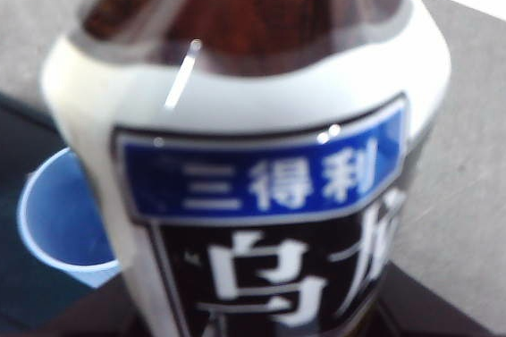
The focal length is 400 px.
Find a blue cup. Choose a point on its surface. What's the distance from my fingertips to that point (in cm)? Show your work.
Where the fingertips would meet: pixel (261, 225), depth ≈ 12.3 cm
Blue cup: pixel (61, 230), depth ≈ 26.2 cm
Forward = object depth - fingertip depth = 26.2 - 12.3 = 13.9 cm
Right of the fingertips ≈ -12.8 cm
Down from the fingertips ≈ 3.6 cm
Distance = √(forward² + right² + down²) = √(13.9² + (-12.8)² + 3.6²) = 19.2 cm
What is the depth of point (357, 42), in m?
0.147
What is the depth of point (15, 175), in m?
0.348
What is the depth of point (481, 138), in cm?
45.2
